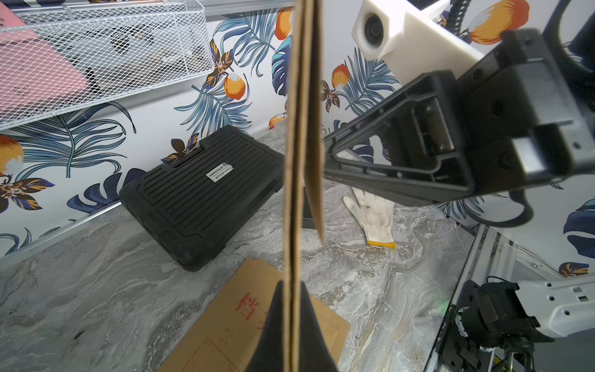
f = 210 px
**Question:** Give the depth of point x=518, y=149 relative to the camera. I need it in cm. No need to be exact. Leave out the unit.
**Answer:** 10

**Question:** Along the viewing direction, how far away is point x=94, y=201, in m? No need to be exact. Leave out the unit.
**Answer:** 0.53

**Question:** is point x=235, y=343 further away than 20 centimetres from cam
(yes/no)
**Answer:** yes

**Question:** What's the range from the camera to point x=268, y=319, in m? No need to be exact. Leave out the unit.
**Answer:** 0.07

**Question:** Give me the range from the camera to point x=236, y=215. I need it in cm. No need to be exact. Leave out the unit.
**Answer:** 48

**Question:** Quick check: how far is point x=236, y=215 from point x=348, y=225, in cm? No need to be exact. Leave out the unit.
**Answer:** 30

